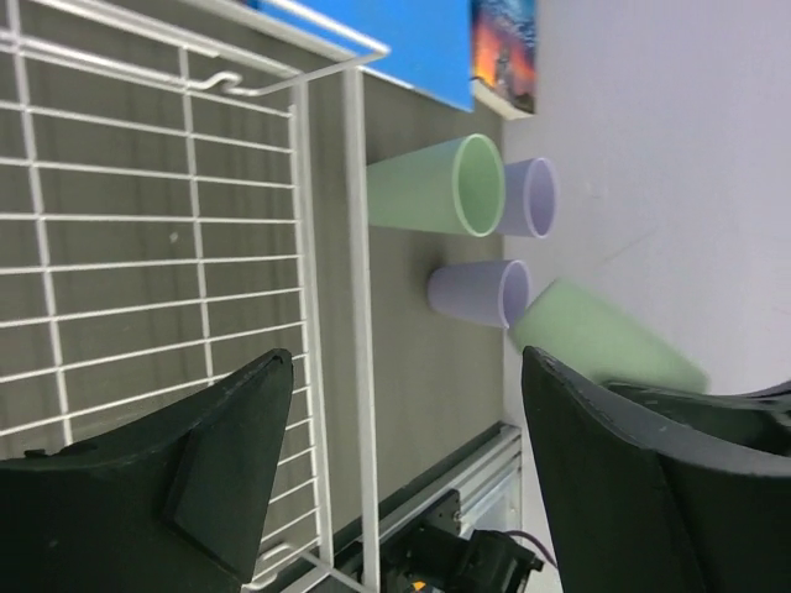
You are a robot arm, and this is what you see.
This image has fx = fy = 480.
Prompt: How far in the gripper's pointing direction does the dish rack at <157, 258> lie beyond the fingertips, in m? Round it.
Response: 0.15

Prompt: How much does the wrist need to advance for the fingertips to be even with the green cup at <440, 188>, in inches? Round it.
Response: 10

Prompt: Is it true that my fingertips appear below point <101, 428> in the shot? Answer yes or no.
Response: no

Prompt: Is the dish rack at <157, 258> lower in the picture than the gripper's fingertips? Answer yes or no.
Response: no

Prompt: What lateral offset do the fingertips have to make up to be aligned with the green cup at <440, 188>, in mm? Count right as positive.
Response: 29

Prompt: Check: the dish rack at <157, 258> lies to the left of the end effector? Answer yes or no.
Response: yes

